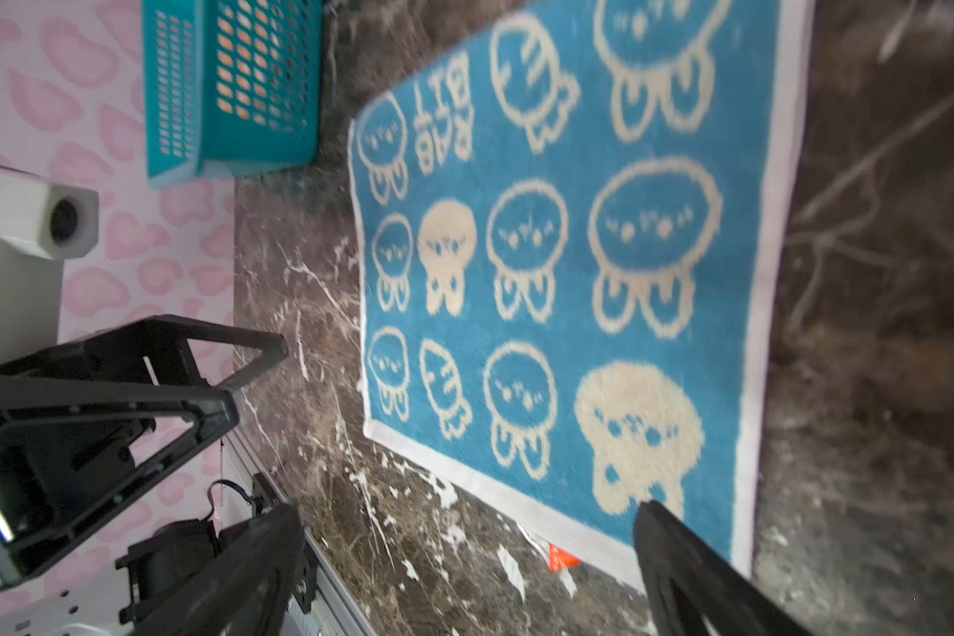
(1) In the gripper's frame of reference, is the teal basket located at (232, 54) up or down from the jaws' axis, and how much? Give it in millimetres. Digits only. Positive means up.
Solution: 135
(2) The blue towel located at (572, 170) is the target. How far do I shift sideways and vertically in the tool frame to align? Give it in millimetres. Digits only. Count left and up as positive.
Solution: [-53, 70]
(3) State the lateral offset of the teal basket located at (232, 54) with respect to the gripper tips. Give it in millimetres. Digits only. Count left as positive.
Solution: 178
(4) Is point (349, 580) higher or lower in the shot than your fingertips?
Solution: lower
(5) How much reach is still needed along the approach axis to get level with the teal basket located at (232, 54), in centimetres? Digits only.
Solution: 27.4
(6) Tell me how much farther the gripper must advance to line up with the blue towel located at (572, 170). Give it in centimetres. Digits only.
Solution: 12.1
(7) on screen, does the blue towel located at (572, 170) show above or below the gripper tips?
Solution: above
